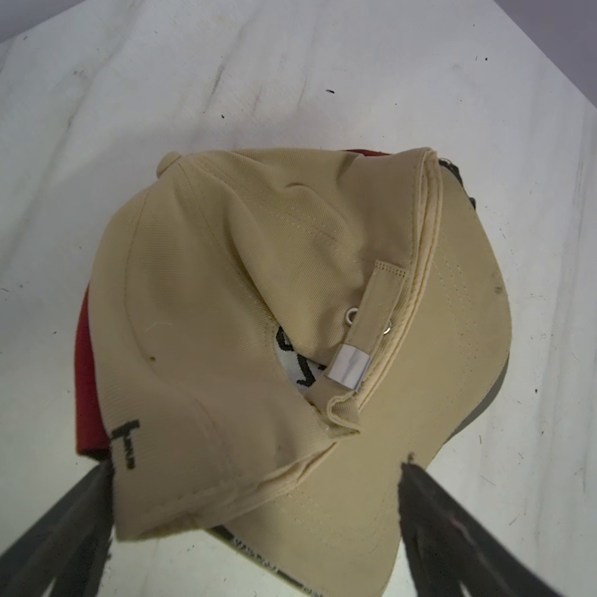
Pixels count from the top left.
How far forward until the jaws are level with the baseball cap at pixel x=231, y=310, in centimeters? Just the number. 8.1
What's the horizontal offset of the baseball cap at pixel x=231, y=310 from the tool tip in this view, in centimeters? left by 1.5
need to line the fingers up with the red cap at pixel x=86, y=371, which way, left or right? left
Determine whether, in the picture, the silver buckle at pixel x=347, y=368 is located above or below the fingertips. above
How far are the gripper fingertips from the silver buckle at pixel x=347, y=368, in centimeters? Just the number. 9.4
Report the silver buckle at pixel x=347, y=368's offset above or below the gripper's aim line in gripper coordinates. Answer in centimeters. down by 2.4
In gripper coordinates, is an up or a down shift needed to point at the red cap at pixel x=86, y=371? up
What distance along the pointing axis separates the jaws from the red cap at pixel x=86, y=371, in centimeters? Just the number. 1.7
